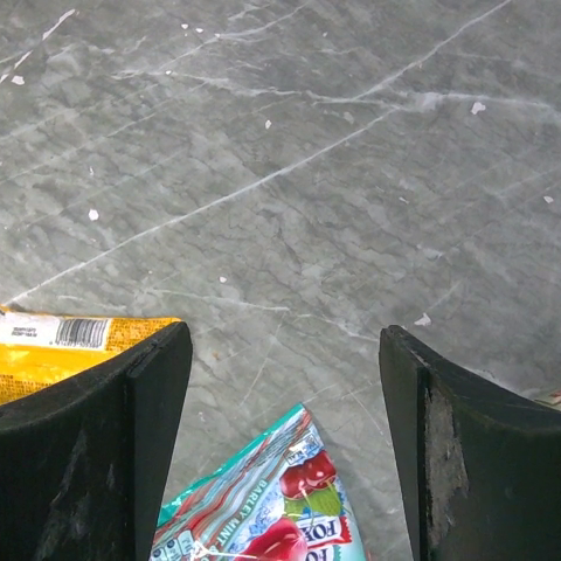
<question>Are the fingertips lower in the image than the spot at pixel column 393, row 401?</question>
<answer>No.</answer>
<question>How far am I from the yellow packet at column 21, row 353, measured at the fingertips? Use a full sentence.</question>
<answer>The gap between the jaw tips and the yellow packet at column 21, row 353 is about 21.1 cm.</answer>
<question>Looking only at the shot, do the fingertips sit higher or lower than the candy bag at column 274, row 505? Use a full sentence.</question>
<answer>In the shot, the fingertips appear higher than the candy bag at column 274, row 505.</answer>
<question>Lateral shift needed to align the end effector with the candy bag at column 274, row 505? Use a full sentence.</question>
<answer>The lateral shift required before the jaws line up with the candy bag at column 274, row 505 is 1.2 cm to the left.</answer>
